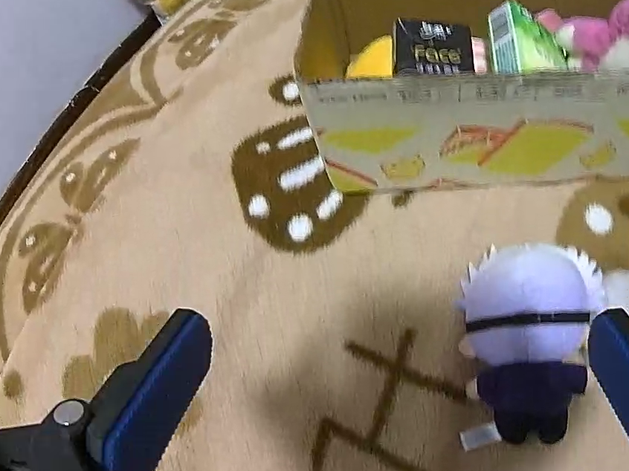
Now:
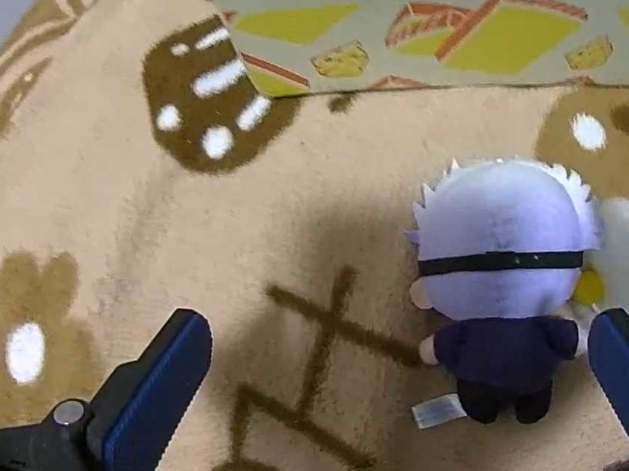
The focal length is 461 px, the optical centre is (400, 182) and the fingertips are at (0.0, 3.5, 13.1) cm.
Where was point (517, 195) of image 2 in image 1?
[539, 271]
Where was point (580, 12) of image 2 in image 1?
[588, 127]
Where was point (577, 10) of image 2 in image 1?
[586, 125]
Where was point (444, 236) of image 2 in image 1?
[485, 303]
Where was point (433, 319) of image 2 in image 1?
[475, 366]
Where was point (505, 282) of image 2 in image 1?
[530, 334]
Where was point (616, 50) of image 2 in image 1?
[619, 152]
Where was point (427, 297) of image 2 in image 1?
[471, 348]
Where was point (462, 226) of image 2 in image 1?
[498, 295]
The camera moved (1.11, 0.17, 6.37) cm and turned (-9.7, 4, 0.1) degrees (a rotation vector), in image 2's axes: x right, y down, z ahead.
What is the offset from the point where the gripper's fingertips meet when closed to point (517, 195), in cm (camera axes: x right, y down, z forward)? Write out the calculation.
Match in image 1: (539, 271)
Lens distortion: too large to triangulate
Estimated depth ≈ 16.6 cm
Right of the camera = (x - centre x) * depth / focal length = (517 - 400) * 16.6 / 461 = 4.2 cm
Down from the camera = (y - centre y) * depth / focal length = (195 - 182) * 16.6 / 461 = 0.5 cm
From the fingertips = (right, down, depth) - fingertips = (4.2, 0.5, 16.6) - (0.0, 3.5, 13.1) = (4.2, -3.0, 3.5) cm
Is that point where the fingertips would close? no
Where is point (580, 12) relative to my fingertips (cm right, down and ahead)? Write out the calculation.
Match in image 1: (588, 127)
Lens distortion: too large to triangulate
Estimated depth ≈ 18.5 cm
Right of the camera ≈ 8.1 cm
Down from the camera ≈ -7.6 cm
From the fingertips = (right, down, depth) - fingertips = (8.1, -7.6, 18.5) - (0.0, 3.5, 13.1) = (8.1, -11.1, 5.4) cm
Is that point where the fingertips would close? no
